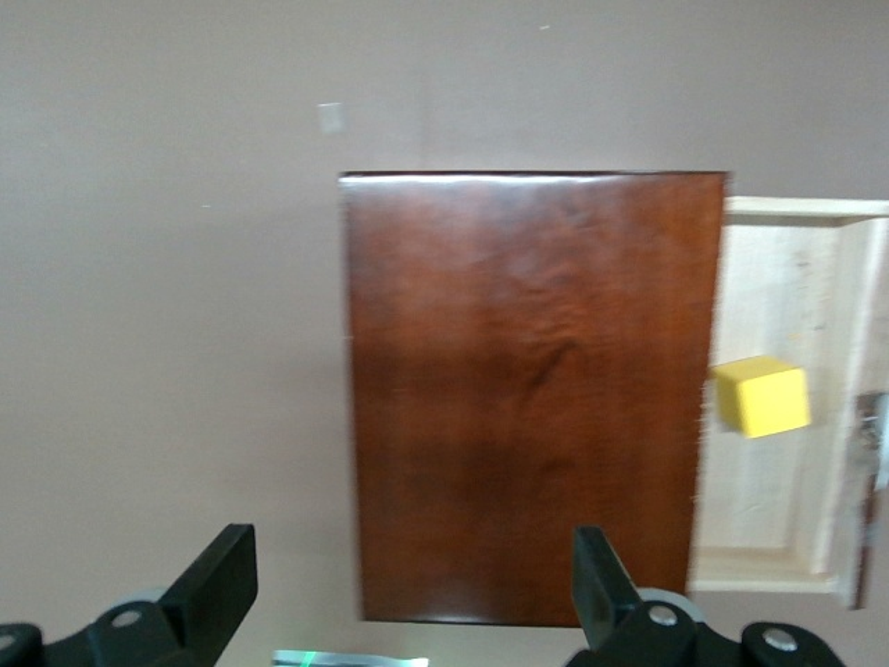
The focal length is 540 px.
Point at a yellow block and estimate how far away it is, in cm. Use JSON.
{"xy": [760, 389], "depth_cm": 41.8}
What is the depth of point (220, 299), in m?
0.596
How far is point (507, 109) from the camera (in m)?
0.543
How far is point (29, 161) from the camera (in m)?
0.578
